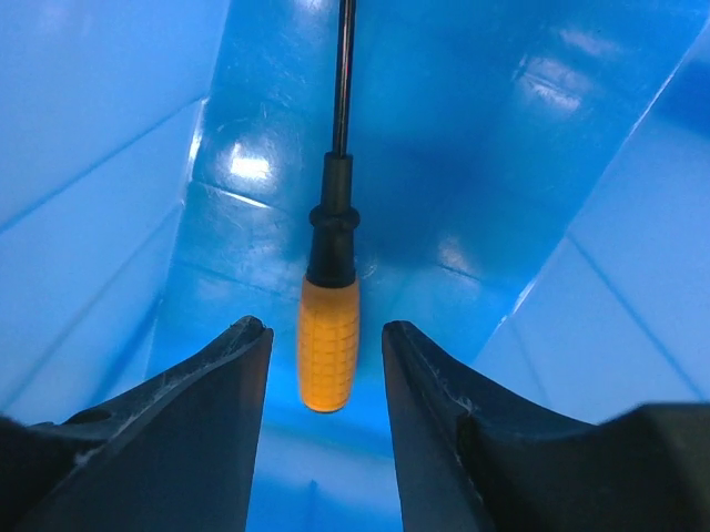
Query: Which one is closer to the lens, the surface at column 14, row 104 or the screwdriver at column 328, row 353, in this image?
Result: That's the surface at column 14, row 104.
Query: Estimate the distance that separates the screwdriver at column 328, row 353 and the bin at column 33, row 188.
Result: Looks like 109 millimetres.
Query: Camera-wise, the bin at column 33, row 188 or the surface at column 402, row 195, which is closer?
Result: The bin at column 33, row 188 is the nearer one.
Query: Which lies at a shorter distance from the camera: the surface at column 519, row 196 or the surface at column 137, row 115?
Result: Should be the surface at column 137, row 115.
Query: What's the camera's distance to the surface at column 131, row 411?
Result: Somewhere near 72 millimetres.
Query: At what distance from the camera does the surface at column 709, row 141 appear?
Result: The camera is 127 millimetres from the surface at column 709, row 141.
